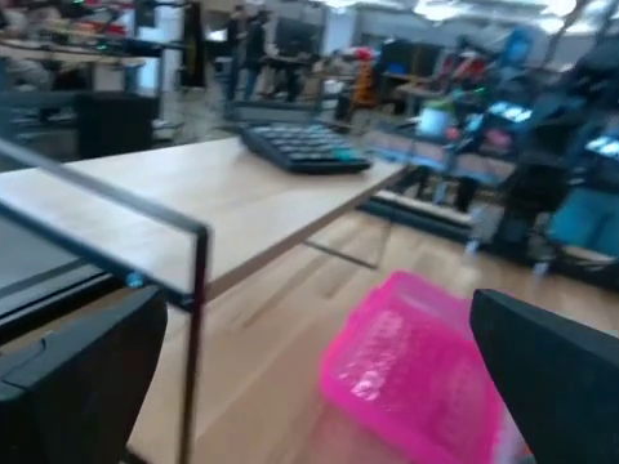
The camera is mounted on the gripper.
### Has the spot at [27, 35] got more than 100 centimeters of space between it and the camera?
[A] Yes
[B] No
[A]

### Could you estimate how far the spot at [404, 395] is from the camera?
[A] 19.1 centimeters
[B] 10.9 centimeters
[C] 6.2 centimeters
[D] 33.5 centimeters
[D]

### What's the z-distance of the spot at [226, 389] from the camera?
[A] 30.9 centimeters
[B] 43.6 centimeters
[A]

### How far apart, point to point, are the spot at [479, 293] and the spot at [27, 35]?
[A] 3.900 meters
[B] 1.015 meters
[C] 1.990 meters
[A]

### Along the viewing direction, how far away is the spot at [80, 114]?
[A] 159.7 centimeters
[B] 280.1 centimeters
[B]

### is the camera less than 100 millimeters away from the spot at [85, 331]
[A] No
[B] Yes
[B]

